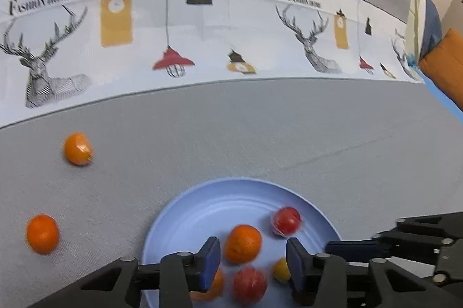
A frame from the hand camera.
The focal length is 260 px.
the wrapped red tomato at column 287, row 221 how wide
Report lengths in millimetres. Approx. 33 millimetres.
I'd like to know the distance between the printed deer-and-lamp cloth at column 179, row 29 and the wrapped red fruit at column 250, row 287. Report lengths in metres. Approx. 0.459 metres.
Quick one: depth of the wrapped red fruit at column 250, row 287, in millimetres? Approx. 202 millimetres.
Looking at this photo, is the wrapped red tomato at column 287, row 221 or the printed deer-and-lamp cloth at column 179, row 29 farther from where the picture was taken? The printed deer-and-lamp cloth.
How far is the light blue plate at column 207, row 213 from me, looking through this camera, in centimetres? Approx. 25.7 centimetres.
